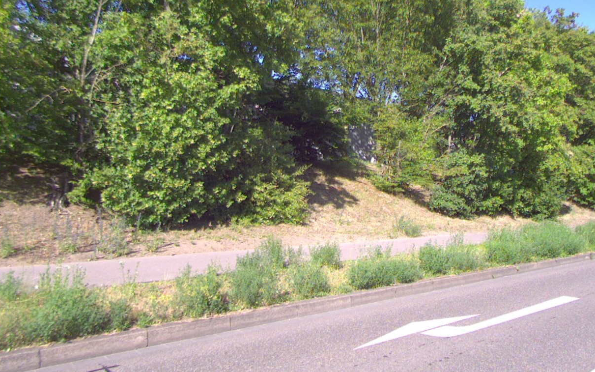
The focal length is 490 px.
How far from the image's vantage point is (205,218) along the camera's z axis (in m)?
12.0

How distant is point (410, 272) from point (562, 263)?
5754 mm

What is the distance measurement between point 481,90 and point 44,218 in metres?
14.7

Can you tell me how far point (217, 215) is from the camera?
11887 mm

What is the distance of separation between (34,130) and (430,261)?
9145 millimetres

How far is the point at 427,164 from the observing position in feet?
68.8

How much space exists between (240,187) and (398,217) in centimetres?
639

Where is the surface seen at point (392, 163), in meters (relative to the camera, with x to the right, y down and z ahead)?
(3.70, -0.81, 18.90)

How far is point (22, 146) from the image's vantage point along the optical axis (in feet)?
33.3

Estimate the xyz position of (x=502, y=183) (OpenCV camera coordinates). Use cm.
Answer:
(813, -8, 1927)

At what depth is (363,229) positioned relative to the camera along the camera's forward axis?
14004 mm

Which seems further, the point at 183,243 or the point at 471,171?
the point at 471,171

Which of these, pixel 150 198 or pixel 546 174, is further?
pixel 546 174

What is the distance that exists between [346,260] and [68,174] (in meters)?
6.89

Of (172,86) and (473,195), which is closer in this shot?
(172,86)

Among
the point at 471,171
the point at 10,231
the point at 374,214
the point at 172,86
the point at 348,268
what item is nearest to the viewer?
the point at 348,268

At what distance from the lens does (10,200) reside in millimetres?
9935

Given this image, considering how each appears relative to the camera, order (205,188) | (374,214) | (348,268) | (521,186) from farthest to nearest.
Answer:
(521,186)
(374,214)
(205,188)
(348,268)

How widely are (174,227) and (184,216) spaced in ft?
2.03

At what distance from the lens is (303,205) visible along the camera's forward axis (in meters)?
13.4

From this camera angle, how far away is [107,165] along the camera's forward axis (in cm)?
1077

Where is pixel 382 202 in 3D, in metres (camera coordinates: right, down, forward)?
(2.98, 0.57, 17.11)

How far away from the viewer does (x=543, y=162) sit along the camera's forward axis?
21095 mm
